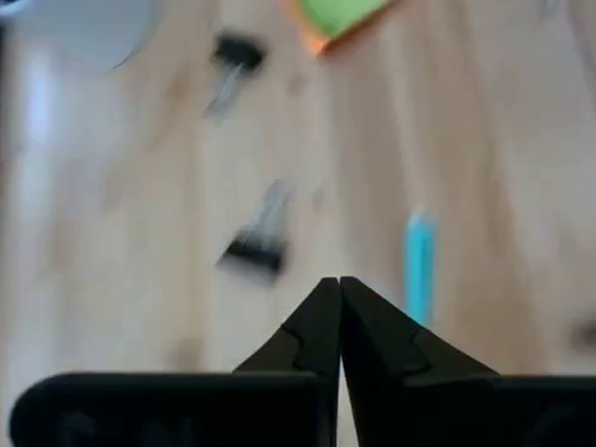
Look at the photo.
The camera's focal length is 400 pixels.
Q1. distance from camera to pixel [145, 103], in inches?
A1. ~12.0 inches.

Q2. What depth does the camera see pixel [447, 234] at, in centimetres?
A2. ~19.6 centimetres.

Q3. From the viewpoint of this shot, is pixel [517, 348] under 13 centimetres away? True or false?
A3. False.

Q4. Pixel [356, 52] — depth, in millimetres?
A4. ~237 millimetres.

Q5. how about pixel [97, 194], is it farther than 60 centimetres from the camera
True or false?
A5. False.

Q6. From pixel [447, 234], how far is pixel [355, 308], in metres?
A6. ~0.127 metres.

